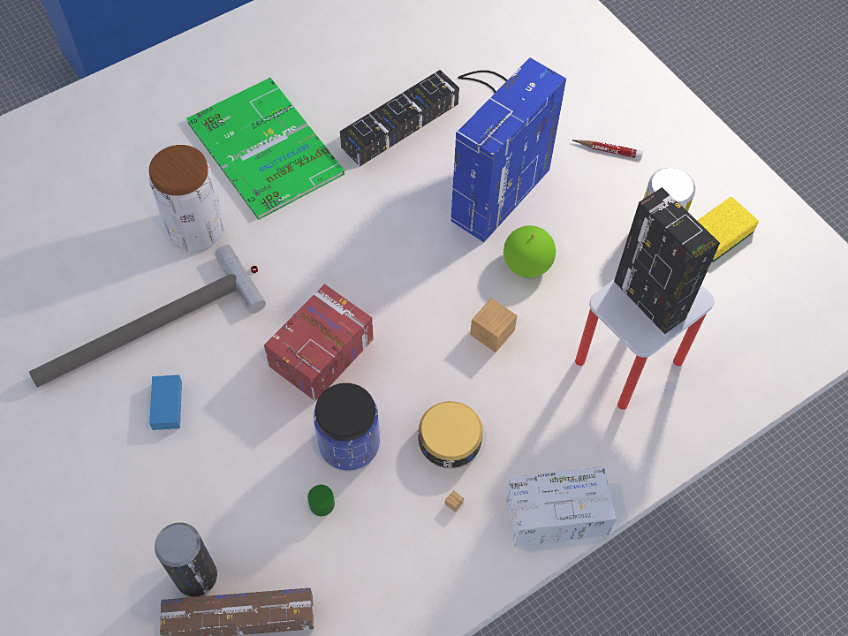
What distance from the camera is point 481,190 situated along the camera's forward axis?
4.996 feet

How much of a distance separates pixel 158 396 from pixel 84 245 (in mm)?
294

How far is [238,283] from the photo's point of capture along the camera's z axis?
1.556 m

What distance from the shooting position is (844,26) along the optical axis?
2864 mm

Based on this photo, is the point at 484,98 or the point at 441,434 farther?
the point at 484,98

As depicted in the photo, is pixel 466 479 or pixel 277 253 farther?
pixel 277 253

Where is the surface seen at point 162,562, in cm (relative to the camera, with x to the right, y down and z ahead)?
(-29.9, 27.9, 124.8)

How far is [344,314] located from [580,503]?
40.6cm

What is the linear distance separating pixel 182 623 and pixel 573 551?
0.493 meters

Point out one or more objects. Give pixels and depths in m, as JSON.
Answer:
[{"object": "box", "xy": [560, 506], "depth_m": 1.357}, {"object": "can", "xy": [450, 434], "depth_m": 1.434}]

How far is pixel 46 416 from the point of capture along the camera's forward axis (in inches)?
58.17

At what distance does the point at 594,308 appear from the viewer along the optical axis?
1.377 metres

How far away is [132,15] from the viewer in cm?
255.2

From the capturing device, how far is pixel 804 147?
2.665 meters

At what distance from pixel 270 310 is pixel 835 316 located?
810mm

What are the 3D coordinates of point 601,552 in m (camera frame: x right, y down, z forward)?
(0.350, 0.464, 2.160)

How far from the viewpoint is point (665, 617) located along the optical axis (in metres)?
2.100

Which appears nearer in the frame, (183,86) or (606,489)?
(606,489)
